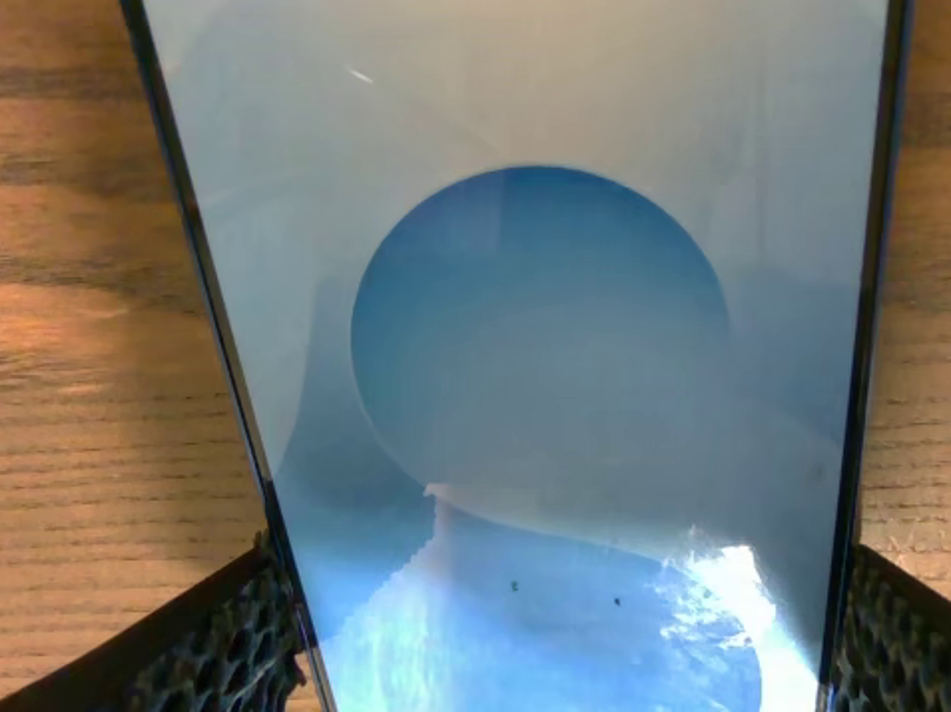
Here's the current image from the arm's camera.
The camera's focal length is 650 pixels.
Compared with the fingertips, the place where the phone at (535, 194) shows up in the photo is higher.
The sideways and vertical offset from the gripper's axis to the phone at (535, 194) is 0.3 cm left and 5.6 cm up.
